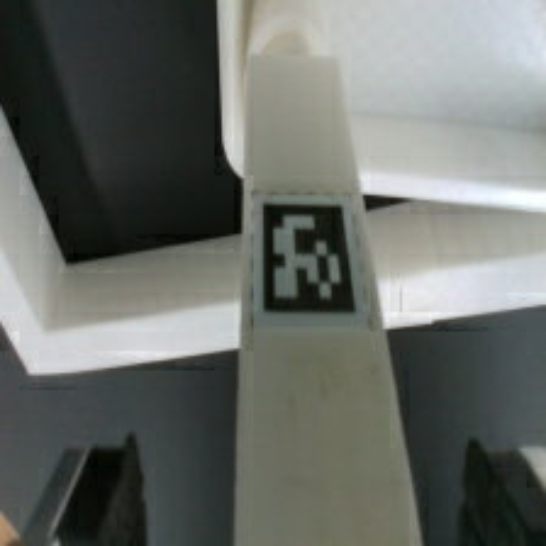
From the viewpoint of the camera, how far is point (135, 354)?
0.698 ft

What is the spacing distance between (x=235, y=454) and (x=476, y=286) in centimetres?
19.3

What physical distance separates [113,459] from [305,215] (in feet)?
0.17

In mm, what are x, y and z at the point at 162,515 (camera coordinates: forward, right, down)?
(349, -104, 126)

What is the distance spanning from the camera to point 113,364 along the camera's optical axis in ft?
0.71

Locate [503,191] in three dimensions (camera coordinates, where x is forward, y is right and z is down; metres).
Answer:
(0.171, 0.100, -0.019)

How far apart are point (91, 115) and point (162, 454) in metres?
0.17

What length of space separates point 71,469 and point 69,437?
0.866 ft

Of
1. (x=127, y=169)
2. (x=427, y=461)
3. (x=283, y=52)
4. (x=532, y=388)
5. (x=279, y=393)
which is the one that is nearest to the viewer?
(x=279, y=393)

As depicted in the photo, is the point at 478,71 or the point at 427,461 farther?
the point at 427,461

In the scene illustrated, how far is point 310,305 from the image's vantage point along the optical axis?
0.272ft

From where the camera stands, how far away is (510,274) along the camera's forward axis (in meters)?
0.18

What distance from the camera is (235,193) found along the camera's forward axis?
0.670 ft

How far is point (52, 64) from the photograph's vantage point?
0.18 meters

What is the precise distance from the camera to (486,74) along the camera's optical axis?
0.17 metres

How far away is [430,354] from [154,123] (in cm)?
18.5

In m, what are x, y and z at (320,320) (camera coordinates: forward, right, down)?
(0.081, 0.009, 0.006)

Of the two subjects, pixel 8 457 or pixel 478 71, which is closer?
pixel 478 71

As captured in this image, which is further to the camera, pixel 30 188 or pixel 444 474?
pixel 444 474

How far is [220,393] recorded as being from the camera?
27.4 cm

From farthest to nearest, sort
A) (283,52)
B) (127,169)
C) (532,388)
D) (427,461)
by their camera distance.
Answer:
1. (427,461)
2. (532,388)
3. (127,169)
4. (283,52)

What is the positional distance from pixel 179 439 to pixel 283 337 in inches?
9.52

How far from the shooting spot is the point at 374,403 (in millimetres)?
74
